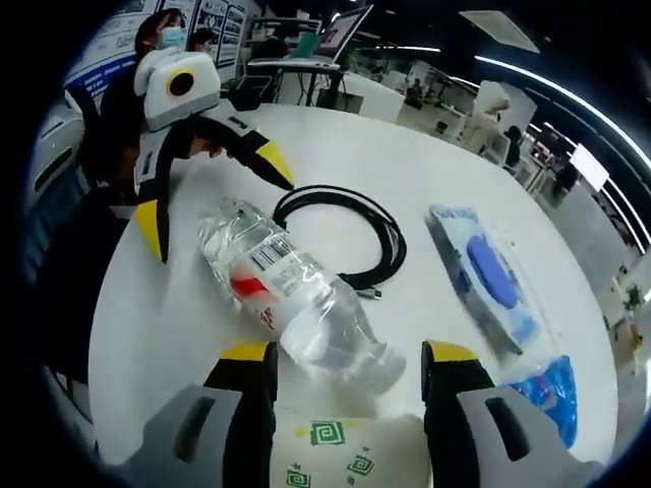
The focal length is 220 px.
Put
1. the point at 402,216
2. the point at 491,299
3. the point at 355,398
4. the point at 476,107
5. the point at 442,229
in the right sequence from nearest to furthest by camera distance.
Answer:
the point at 355,398
the point at 491,299
the point at 442,229
the point at 402,216
the point at 476,107

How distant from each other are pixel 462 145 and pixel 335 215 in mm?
3437

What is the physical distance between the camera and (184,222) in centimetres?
17.9

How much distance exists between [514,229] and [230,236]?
20.04 inches

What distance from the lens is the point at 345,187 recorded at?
0.280 m

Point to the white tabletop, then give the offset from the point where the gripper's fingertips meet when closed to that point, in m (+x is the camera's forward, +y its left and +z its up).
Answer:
(336, 168), offset (0.182, 0.025, 0.175)

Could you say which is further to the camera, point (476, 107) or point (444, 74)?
point (444, 74)

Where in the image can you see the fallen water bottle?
(295,303)

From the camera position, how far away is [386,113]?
1698mm

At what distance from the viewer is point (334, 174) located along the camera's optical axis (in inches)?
11.65

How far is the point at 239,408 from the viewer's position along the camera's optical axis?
0.050 m

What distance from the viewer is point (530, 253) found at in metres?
0.328

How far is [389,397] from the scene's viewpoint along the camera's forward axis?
0.129m

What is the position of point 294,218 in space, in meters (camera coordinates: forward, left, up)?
(0.219, 0.053, 0.031)

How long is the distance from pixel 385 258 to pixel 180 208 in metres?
0.231

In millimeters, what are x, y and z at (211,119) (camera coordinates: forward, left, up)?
(140, 120, 115)

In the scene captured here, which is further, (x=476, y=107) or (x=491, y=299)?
(x=476, y=107)

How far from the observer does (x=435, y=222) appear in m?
0.259

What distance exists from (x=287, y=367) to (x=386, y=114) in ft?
6.898
